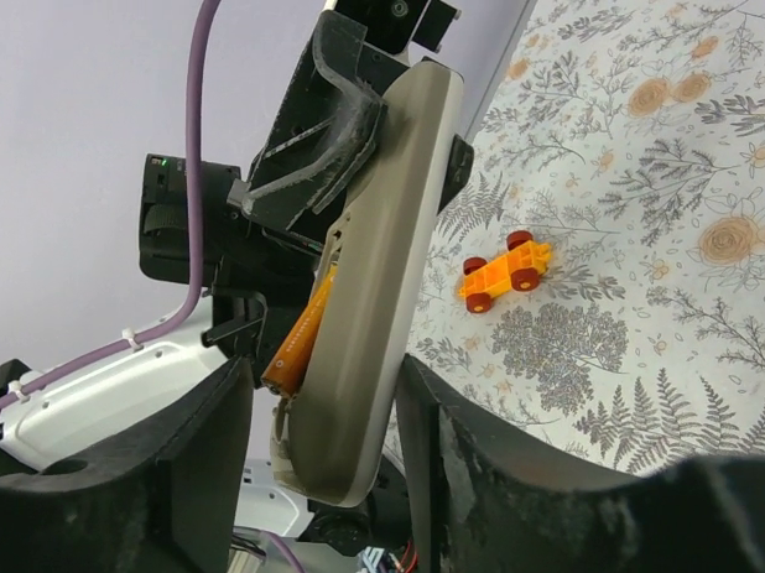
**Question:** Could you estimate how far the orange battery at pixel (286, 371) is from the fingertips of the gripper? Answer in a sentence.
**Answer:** From the fingertips, the distance to the orange battery at pixel (286, 371) comes to 0.010 meters.

